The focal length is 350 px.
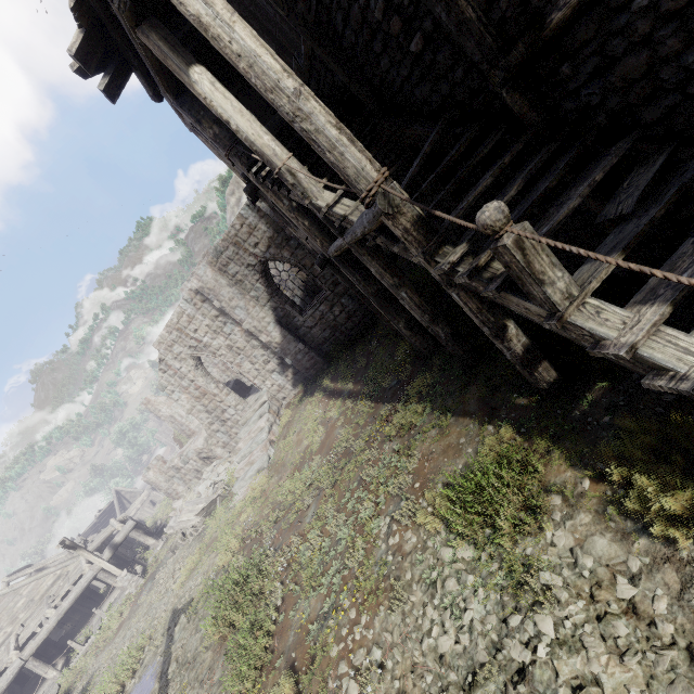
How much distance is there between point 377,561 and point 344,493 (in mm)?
2326

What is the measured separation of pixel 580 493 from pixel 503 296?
7.86 feet

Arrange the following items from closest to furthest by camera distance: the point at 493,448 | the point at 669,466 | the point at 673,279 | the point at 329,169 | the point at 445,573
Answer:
the point at 673,279 → the point at 669,466 → the point at 445,573 → the point at 493,448 → the point at 329,169

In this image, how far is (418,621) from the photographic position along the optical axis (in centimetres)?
444

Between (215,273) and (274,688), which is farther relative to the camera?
(215,273)

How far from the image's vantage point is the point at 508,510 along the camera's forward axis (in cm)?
417

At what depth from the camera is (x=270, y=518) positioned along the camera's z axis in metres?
11.4

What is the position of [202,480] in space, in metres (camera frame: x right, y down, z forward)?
(-8.60, 7.96, 20.62)

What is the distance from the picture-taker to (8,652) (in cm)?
1788

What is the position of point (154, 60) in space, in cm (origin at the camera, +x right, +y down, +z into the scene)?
(-358, -533, 645)

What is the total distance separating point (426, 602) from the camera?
4.53m

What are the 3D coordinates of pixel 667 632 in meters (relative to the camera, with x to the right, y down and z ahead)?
(2.49, 2.22, 2.70)

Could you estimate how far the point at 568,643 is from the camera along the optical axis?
3125mm

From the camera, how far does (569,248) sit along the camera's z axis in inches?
106

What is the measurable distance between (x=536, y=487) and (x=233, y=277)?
48.8 ft

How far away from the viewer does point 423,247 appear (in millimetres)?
4449

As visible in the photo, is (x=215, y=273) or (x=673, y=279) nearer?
(x=673, y=279)

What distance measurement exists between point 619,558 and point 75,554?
29.7m

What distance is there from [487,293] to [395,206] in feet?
5.05

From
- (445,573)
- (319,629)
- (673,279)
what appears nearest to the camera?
(673,279)

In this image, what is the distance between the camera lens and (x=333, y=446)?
38.2 feet

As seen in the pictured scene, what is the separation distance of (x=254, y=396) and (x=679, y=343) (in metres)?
18.9

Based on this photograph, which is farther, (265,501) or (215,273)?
(215,273)
